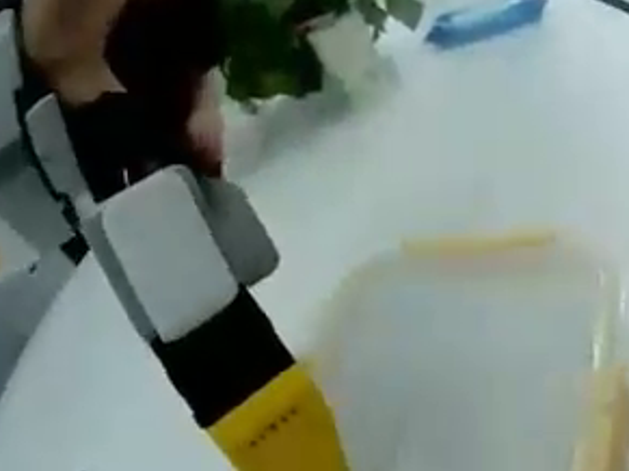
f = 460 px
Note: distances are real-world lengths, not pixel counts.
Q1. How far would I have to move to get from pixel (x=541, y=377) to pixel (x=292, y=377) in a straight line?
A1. Roughly 14.2 cm.

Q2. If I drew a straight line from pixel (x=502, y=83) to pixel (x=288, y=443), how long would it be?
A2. It comes to 44.2 cm.

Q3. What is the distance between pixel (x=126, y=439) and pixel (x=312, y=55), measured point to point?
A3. Roughly 48.4 cm.

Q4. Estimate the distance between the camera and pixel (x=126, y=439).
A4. Somewhere near 34.8 cm.

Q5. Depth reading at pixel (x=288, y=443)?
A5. 9.5 cm, roughly.

